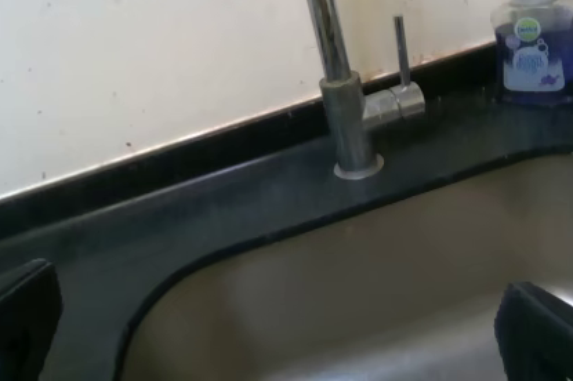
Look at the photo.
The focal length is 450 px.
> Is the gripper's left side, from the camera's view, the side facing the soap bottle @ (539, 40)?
no
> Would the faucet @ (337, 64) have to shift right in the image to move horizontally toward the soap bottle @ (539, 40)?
yes
